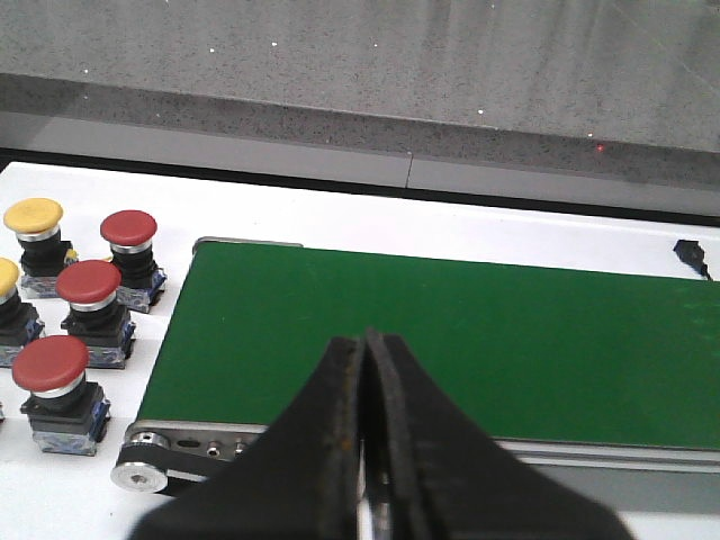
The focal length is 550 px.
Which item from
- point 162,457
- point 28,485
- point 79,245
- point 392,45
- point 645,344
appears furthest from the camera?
point 392,45

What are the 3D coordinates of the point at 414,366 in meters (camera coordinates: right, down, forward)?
(0.010, 0.023, 0.103)

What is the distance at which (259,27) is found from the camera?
0.693 metres

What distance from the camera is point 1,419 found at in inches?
13.95

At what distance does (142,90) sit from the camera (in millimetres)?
530

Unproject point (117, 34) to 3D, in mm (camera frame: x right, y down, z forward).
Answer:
(-272, -235, 622)

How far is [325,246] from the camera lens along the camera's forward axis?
52.7 centimetres

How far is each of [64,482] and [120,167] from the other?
0.351 m

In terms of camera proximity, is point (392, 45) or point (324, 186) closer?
point (324, 186)

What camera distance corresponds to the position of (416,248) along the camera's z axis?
1.775ft

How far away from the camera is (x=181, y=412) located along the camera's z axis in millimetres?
298

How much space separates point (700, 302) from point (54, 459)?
456mm

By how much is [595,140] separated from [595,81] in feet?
0.524

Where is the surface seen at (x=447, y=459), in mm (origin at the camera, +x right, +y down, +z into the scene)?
(11, 27, 69)

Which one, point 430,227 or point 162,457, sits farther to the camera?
point 430,227

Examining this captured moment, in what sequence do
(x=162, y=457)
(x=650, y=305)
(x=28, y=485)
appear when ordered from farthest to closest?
(x=650, y=305) > (x=28, y=485) > (x=162, y=457)

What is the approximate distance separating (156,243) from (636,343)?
1.309 ft

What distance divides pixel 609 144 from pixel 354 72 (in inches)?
10.92

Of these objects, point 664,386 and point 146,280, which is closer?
point 664,386

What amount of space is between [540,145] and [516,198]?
0.074 metres

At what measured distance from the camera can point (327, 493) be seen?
0.061m

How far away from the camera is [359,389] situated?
0.098 meters

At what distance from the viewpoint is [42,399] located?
312mm
